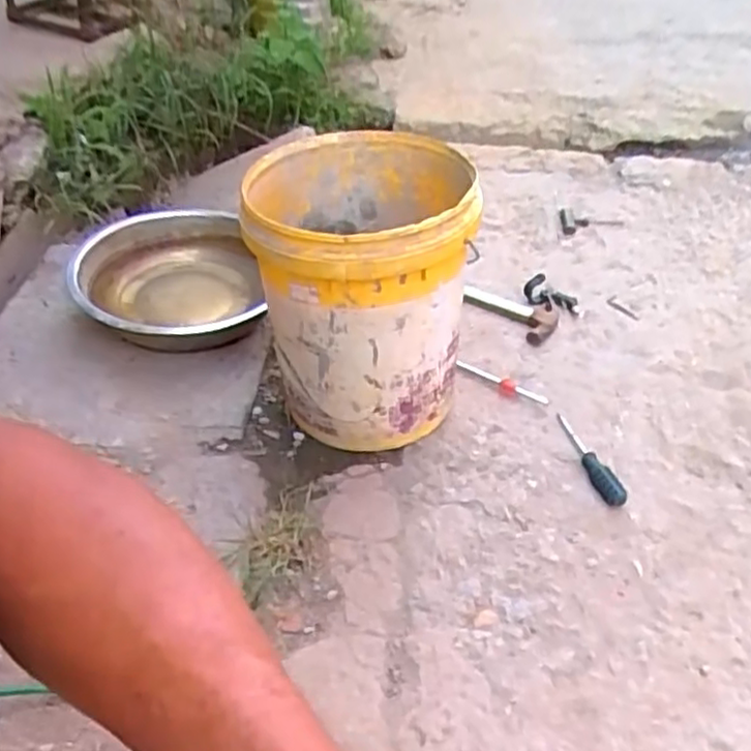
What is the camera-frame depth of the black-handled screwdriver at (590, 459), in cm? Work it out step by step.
Opposite edges: (556, 415), (625, 503)
Actual size parallel to the image plane ~ 16.5 cm
Size in the image = sqrt((625 - 556)**2 + (503 - 415)**2) = 112 px
Focal length ~ 720 px
Depth = focal length * actual size / size in the image = 720 * 16.5 / 112 = 106.1 cm
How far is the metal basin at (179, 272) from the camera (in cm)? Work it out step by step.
Opposite edges: (66, 282), (261, 282)
Actual size parallel to the image plane ~ 34.8 cm
Size in the image = 261 - 66 = 195 px
Depth = focal length * actual size / size in the image = 720 * 34.8 / 195 = 128.5 cm
